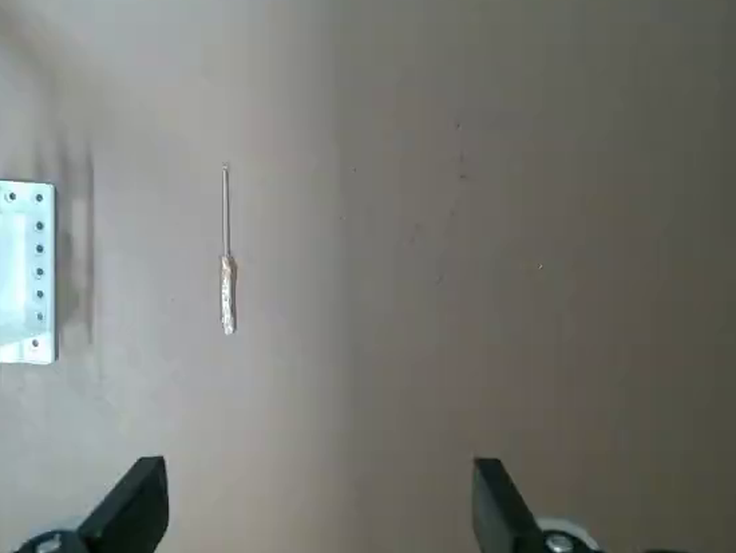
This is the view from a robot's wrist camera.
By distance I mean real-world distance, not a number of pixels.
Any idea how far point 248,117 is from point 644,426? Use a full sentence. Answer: The distance separating point 248,117 and point 644,426 is roughly 57 cm.
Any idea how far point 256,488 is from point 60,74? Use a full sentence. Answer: The distance separating point 256,488 and point 60,74 is roughly 54 cm.
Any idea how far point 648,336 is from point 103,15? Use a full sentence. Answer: The distance separating point 648,336 and point 103,15 is roughly 71 cm.
